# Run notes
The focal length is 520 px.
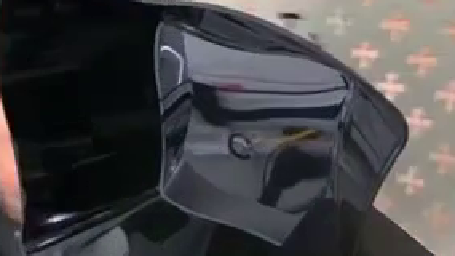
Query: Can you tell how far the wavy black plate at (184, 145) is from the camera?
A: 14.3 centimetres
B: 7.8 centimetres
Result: A
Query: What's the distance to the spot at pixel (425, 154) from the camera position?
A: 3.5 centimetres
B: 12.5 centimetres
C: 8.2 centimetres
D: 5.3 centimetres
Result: B
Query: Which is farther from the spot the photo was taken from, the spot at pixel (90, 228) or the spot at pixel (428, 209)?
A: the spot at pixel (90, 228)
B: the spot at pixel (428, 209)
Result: A
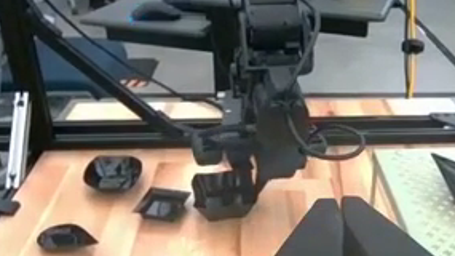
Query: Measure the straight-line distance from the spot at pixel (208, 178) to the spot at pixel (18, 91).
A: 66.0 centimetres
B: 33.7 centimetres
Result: B
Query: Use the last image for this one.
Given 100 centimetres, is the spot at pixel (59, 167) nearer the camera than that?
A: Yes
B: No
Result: A
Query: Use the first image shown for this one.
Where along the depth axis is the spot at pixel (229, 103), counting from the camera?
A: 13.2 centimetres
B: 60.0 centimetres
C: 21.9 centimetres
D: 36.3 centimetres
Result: A
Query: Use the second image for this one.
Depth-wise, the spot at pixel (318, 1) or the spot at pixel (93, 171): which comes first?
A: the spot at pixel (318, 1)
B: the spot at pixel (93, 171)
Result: B
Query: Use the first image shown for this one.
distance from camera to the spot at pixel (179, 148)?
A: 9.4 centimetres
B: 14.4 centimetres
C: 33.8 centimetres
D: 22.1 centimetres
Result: B
